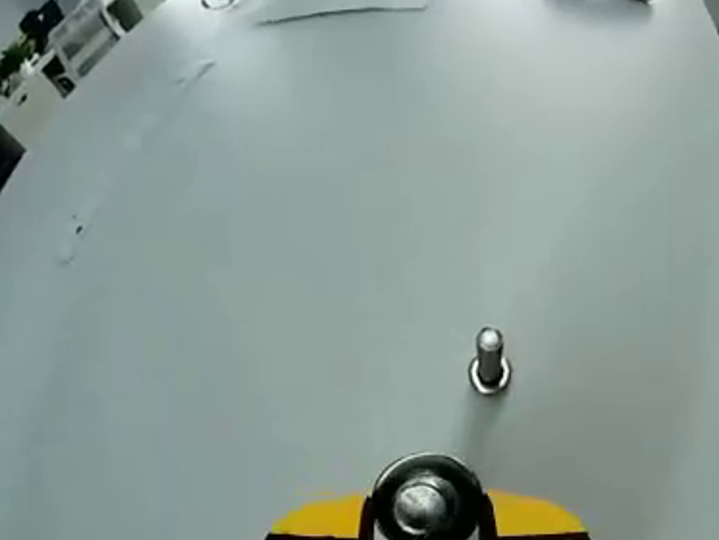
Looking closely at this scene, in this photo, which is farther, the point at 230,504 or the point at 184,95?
the point at 184,95

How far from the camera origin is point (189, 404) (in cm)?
22.7

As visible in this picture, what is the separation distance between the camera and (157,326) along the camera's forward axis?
0.869 ft

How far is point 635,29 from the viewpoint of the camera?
0.28m

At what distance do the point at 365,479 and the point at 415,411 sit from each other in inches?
1.63

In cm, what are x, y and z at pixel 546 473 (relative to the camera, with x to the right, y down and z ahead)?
(8.2, 9.1, 15.3)

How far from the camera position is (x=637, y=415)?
15.0cm

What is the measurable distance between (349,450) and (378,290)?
0.284 ft

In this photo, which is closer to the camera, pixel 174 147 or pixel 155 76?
pixel 174 147

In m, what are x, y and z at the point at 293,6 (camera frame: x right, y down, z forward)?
(-0.102, -0.361, 0.473)

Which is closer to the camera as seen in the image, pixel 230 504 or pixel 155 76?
pixel 230 504

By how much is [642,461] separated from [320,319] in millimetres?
183

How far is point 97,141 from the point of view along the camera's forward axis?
476 millimetres

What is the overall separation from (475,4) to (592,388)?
0.39 meters

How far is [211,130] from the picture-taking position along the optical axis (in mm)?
363

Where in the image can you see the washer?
(425, 504)

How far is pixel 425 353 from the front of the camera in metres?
0.20

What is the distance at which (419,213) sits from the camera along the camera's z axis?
0.24m
